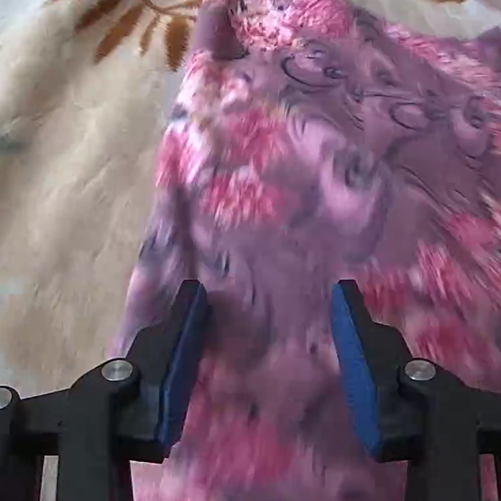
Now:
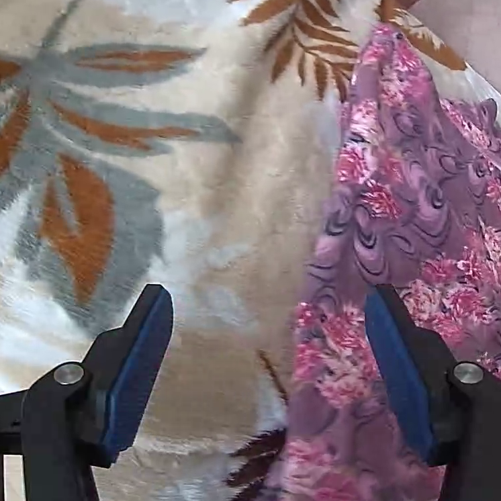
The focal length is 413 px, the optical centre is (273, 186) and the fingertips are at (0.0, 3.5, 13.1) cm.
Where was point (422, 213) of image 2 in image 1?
[327, 202]
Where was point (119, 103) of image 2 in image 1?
out of view
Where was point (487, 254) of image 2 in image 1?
out of view
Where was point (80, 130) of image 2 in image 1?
out of view
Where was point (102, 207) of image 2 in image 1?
out of view
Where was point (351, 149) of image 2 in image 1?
[171, 130]
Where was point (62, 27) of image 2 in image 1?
out of view
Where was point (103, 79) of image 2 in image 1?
out of view
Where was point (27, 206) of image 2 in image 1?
out of view
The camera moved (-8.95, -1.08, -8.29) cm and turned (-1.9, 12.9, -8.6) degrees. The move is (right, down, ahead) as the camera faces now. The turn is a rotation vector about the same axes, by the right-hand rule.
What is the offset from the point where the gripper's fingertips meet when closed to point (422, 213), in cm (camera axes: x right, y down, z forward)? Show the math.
Match in image 1: (327, 202)
Lens distortion: small
Corrected for the turn = (327, 202) rotated by (1.9, -12.9, 8.6) degrees = (232, 189)
Shift in x = 232 - 422 = -190 px
Pixels from centre = 232 - 273 = -41 px
Depth = (focal length * move right - pixels from centre * move ahead) / shift = (413 * (-8.95) - (-41) * (-8.29)) / (-190) = (-3696.35 - 339.89) / (-190) = -4036.24 / (-190) = 21.2 cm
Right of the camera: about 8.1 cm
Down from the camera: about 1.5 cm
From the fingertips = (right, down, depth) - fingertips = (8.1, 1.5, 21.2) - (0.0, 3.5, 13.1) = (8.1, -2.0, 8.1) cm
Would closing now pinch that exact spot? no
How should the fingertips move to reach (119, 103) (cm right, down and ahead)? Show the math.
Match in image 1: out of view, so can't triangulate
Depth by eye: about 15.1 cm
Right of the camera: about -6.0 cm
Down from the camera: about -3.2 cm
From the fingertips = (right, down, depth) - fingertips = (-6.0, -3.2, 15.1) - (0.0, 3.5, 13.1) = (-6.0, -6.7, 2.0) cm
Would closing now pinch that exact spot? no
